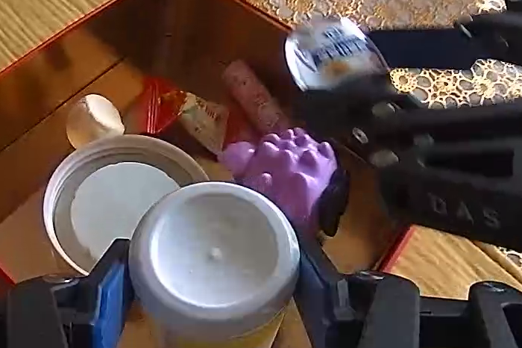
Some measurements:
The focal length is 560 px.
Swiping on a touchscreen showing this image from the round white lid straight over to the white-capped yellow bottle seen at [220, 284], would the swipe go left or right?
right
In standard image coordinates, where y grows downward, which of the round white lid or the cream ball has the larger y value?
the round white lid
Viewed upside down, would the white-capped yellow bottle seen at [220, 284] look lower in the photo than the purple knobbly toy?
no
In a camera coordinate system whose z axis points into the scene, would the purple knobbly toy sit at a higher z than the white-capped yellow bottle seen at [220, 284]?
yes
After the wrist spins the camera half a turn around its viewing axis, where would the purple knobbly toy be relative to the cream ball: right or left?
left
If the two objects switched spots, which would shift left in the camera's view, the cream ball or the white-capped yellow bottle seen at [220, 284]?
the white-capped yellow bottle
